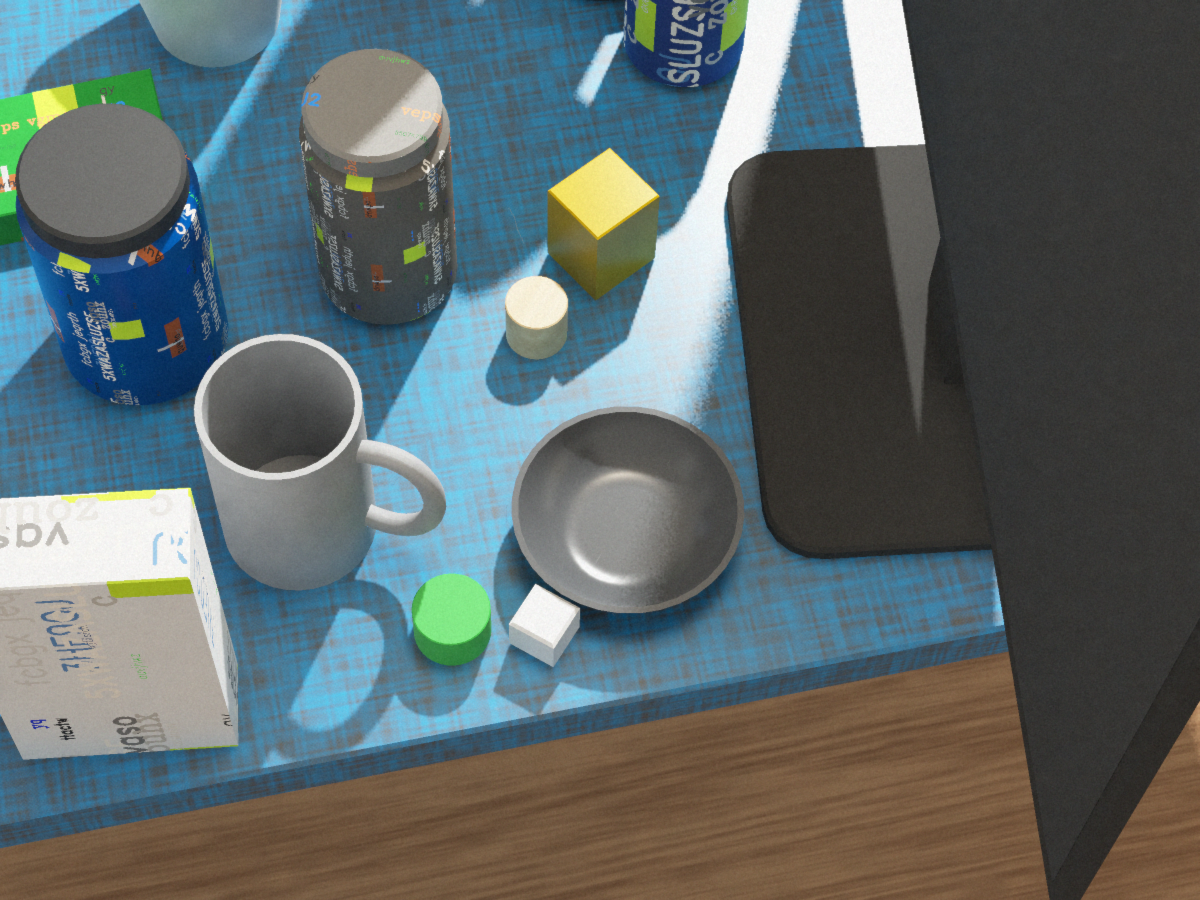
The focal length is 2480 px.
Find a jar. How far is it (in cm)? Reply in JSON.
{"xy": [122, 252], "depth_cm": 103.7}
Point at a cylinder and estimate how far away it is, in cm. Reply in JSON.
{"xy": [536, 317], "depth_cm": 114.2}
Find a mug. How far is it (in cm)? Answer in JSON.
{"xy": [290, 429], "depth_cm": 111.1}
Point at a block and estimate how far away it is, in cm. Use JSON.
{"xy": [602, 223], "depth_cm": 113.7}
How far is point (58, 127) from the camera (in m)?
1.054
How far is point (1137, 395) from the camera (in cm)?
78.4
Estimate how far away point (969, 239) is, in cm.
102.8
